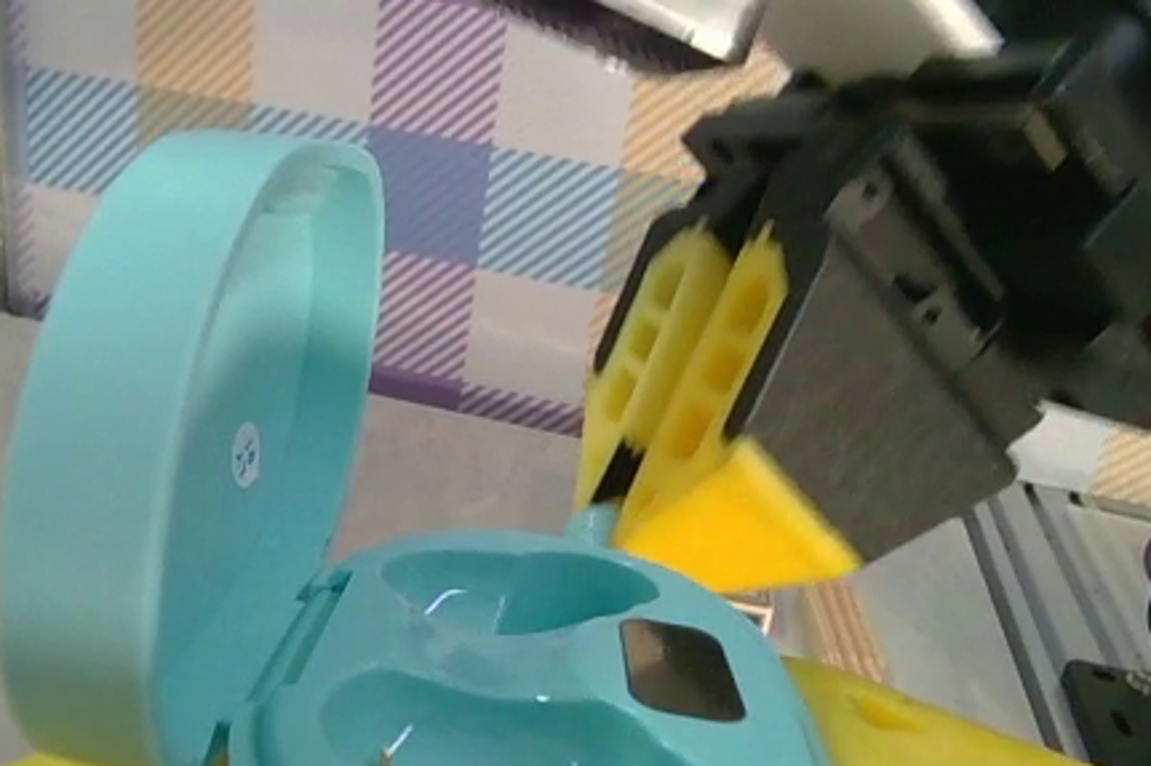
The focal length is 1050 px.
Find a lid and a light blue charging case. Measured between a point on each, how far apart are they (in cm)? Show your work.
Lid: at (164, 463), depth ≈ 5.1 cm
Light blue charging case: at (522, 751), depth ≈ 6.9 cm
Difference across the image ≈ 2.7 cm
Depth difference = 6.9 − 5.1 = 1.8 cm
Total distance = √(difference across the image² + depth difference²) = √(2.7² + 1.8²) = 3.2 cm
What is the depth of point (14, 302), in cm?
81.9
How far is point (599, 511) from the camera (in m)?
0.194
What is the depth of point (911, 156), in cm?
16.3
